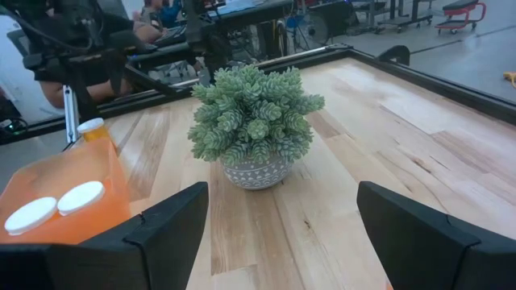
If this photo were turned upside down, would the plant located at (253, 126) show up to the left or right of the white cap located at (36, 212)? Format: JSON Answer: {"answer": "left"}
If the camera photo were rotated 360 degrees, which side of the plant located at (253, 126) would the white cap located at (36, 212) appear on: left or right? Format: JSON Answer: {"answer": "left"}
